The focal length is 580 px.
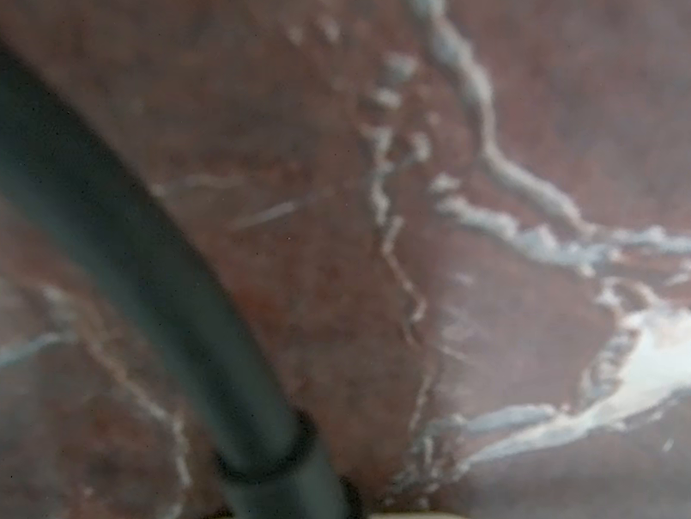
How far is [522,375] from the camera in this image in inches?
2.76

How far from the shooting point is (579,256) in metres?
0.064

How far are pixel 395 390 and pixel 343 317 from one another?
12 millimetres

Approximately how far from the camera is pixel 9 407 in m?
0.059

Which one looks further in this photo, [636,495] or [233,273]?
[636,495]

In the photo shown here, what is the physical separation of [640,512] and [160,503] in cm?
7.4

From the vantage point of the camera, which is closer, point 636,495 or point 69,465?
point 69,465

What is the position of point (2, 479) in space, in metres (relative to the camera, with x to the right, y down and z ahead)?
(-0.040, 0.024, 0.063)

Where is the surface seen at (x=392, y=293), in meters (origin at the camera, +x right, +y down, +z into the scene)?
(0.005, 0.004, 0.061)

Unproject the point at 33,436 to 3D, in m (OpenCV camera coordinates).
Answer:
(-0.035, 0.018, 0.061)

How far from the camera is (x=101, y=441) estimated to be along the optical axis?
0.063m

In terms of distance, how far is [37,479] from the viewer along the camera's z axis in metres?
0.064

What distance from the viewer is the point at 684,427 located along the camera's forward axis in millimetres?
80

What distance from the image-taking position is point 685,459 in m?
0.084

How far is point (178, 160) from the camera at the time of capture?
51 mm

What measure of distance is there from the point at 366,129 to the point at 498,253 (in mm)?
19

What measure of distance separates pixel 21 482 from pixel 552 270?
65 millimetres

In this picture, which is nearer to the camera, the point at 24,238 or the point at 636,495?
the point at 24,238

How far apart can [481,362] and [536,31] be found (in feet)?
0.108

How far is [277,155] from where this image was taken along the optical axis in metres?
0.053
